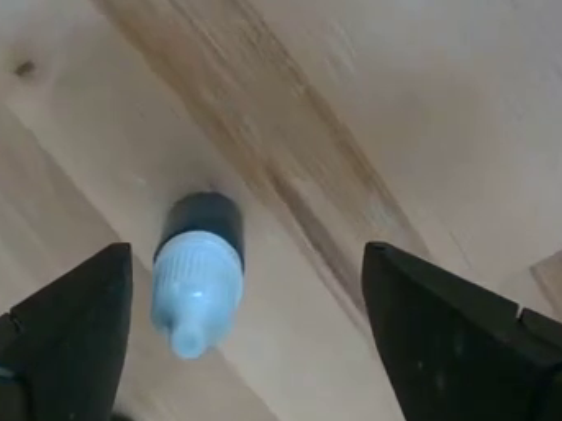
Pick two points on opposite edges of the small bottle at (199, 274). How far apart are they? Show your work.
Real size ~ 1.6 cm
Endpoints: (152, 273), (241, 276)
Size in the image = sqrt((241 - 152)**2 + (276 - 273)**2) = 89 px
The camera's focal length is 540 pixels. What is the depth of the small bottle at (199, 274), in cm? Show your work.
Distance = focal length * real size / size in the image = 540 * 1.6 / 89 = 9.7 cm
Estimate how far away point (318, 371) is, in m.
0.141
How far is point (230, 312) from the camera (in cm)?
9.5
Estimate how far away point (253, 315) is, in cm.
13.7
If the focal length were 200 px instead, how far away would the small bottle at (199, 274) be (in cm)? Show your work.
Distance = focal length * real size / size in the image = 200 * 1.6 / 89 = 3.6 cm
